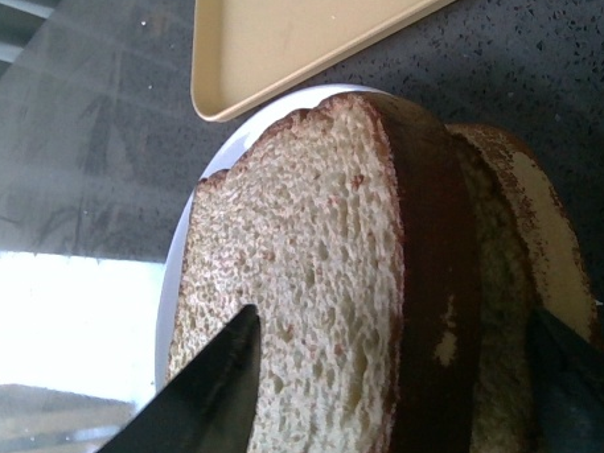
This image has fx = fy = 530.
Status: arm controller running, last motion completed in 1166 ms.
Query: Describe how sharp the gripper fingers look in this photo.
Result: Blurry and out of focus
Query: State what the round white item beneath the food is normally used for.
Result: Serving or holding food
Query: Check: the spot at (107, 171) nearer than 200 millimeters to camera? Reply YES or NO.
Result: NO.
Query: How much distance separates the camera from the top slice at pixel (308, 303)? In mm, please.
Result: 117
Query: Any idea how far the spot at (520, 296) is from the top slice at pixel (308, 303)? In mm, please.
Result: 45
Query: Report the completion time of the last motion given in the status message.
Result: 1166 ms
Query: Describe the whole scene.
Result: Slices of brown-crusted bread sit on a white plate on a dark speckled countertop. Part of a beige tray or board with a raised rim is visible at the top, and bright light reflects off the surface at the left. Two dark, blurry gripper fingers reach in from the bottom edge.
